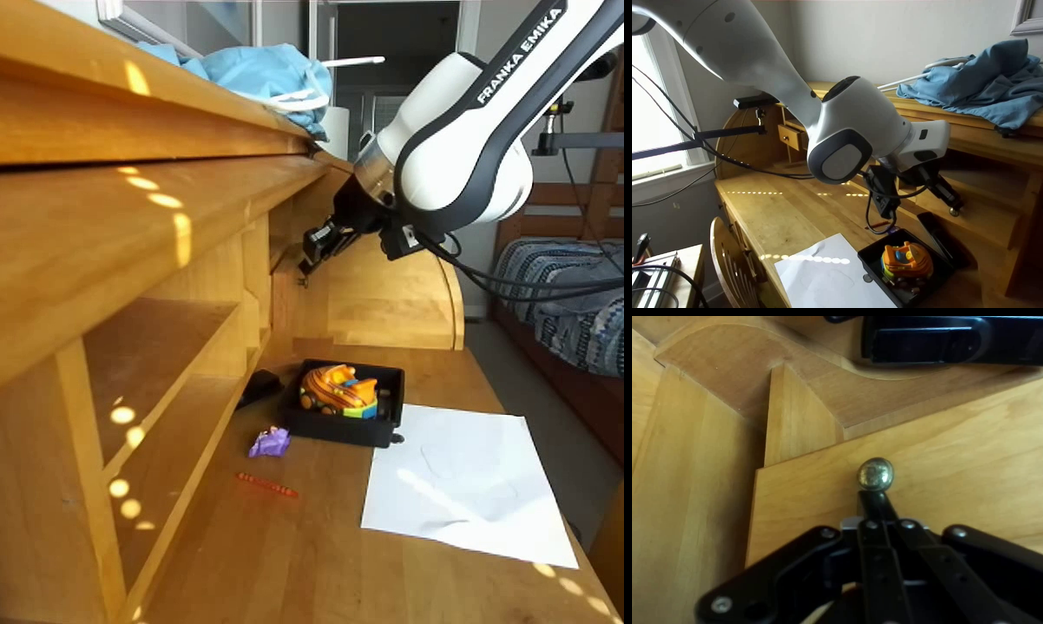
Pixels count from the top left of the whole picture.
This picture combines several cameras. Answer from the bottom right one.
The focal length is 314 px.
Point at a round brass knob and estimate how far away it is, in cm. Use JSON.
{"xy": [875, 474], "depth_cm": 18.0}
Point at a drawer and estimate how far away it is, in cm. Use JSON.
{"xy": [816, 495], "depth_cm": 20.5}
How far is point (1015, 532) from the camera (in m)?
0.150
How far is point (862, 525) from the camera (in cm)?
12.8
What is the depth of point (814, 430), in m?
0.354
